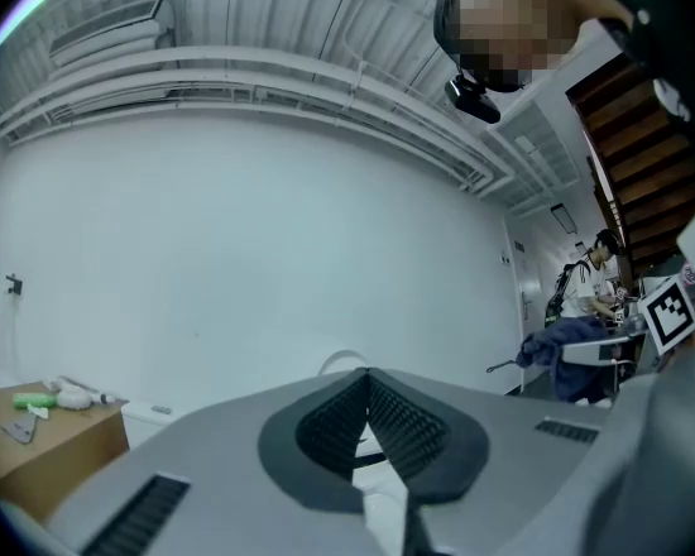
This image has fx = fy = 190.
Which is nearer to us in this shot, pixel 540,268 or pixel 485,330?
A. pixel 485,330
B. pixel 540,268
A. pixel 485,330

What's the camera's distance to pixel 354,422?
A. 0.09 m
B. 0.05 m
A. 0.09 m

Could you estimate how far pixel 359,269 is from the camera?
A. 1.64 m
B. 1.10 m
B. 1.10 m

